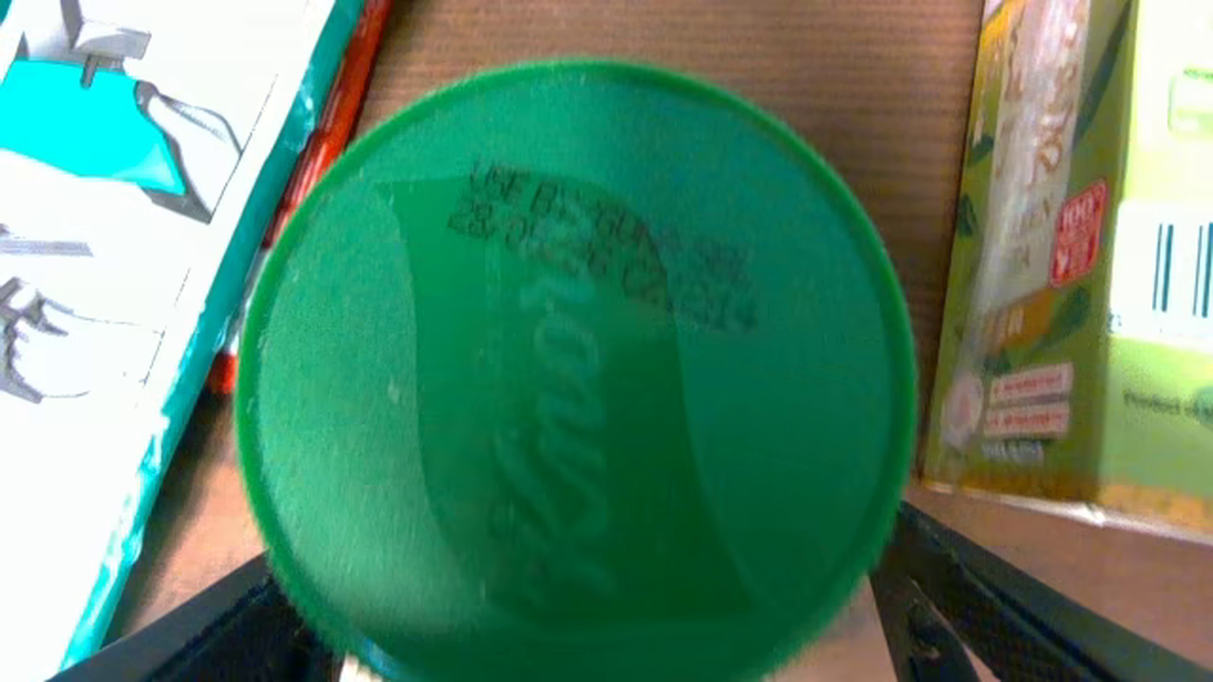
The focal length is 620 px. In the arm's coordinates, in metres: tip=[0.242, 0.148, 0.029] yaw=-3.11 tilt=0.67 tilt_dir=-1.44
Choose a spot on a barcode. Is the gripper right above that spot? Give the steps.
Barcode: at (1164, 247)
Going straight down, the gripper lands at: (599, 564)
Offset right in the picture ≈ 0.080 m
Offset up in the picture ≈ 0.044 m
Picture right, in the arm's axes = (cos(yaw), sin(yaw)) = (cos(-3.11), sin(-3.11)) = (-1.000, -0.032)
Picture up, in the arm's axes = (-sin(yaw), cos(yaw)) = (0.032, -1.000)
Move = offset right × picture right + offset up × picture up = 0.080 × (-1.000, -0.032) + 0.044 × (0.032, -1.000) = (-0.079, -0.047) m
New position = tip + move = (0.242, 0.148) + (-0.079, -0.047) = (0.163, 0.101) m
Distance to move = √((-0.079)² + (-0.047)²) = 0.092 m
Lined up (within 0.02 m)? 0.092 ≥ 0.02, so no
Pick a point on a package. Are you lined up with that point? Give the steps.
Package: at (1071, 410)
Going straight down, the gripper lands at: (599, 564)
Offset right in the picture ≈ 0.069 m
Offset up in the picture ≈ 0.023 m
Picture right, in the arm's axes = (cos(yaw), sin(yaw)) = (cos(-3.11), sin(-3.11)) = (-1.000, -0.032)
Picture up, in the arm's axes = (-sin(yaw), cos(yaw)) = (0.032, -1.000)
Move = offset right × picture right + offset up × picture up = 0.069 × (-1.000, -0.032) + 0.023 × (0.032, -1.000) = (-0.068, -0.025) m
New position = tip + move = (0.242, 0.148) + (-0.068, -0.025) = (0.174, 0.123) m
Distance to move = √((-0.068)² + (-0.025)²) = 0.072 m
Lined up (within 0.02 m)? 0.072 ≥ 0.02, so no
